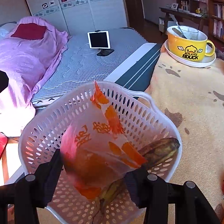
Please identify which of the printed plastic bag at (100, 145) and the white perforated basket at (39, 126) is nearest the camera.
The printed plastic bag
Please identify which of point (145, 139) and point (144, 195) is nearest the camera.
Point (144, 195)
Please identify which of the brown-spotted banana at (160, 150) and the yellow paw-print cloth at (202, 112) is nearest the camera.
The brown-spotted banana
Please identify which of point (18, 20) and point (144, 120) is nearest the camera.
Point (144, 120)
Please identify which of point (122, 73) and point (173, 177) is nearest the camera.
Point (173, 177)
How far does point (201, 84) lie from the point of view of this shot?
Roughly 28.2 cm
Between the white perforated basket at (39, 126) and the yellow paw-print cloth at (202, 112), what's the distance?
Roughly 29.2 cm
